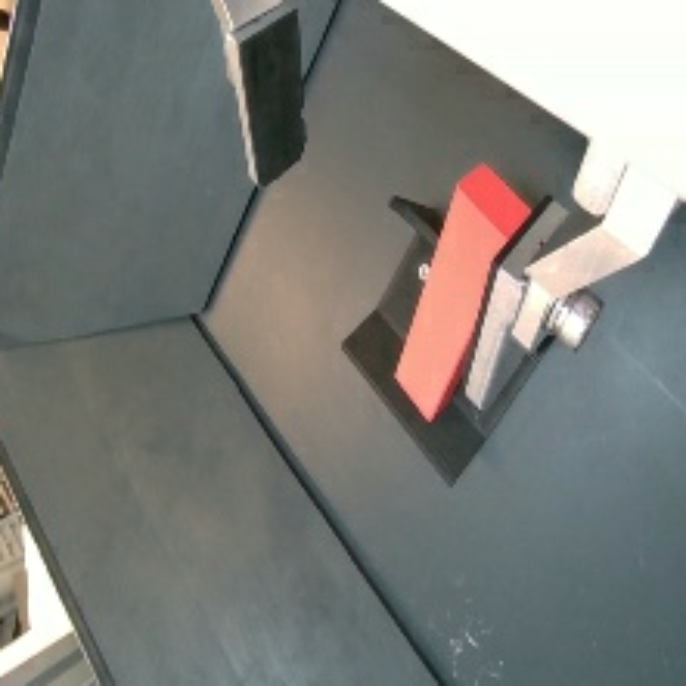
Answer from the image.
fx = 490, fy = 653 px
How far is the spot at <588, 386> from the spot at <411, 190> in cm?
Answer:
About 17.4 centimeters.
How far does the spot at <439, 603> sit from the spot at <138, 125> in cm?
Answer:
About 41.0 centimeters.
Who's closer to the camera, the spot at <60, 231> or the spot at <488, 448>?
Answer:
The spot at <488, 448>.
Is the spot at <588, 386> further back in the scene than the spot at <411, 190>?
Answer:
No.
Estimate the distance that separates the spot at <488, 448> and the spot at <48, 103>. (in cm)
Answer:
About 43.0 centimeters.
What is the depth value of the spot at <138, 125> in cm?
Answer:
About 43.3 centimeters.
